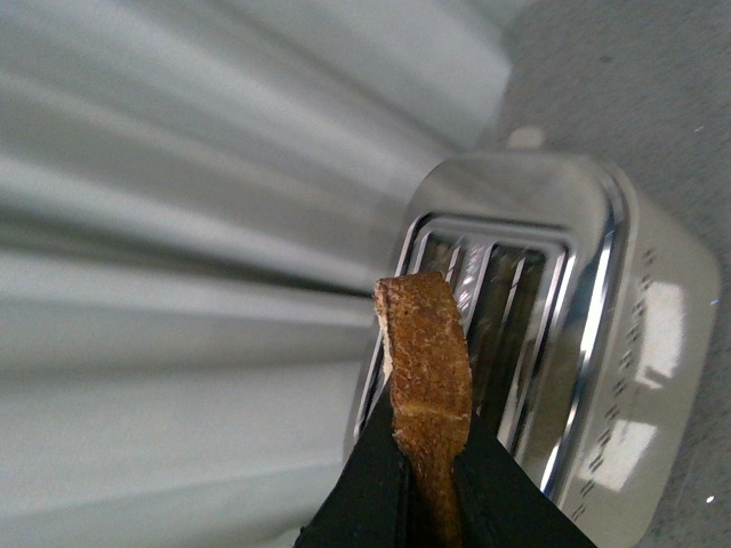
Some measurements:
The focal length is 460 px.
How far into the scene is the point at 238,202, counting from the camera, in millimetres?

374 mm

If you measured straight from the point at 238,202 to the point at 339,449 with a ruler, what would you get, in millimetres?

249 mm

I'm trying to figure out if the point at 35,195 or the point at 398,491 is closer to the camera. Which?

The point at 398,491

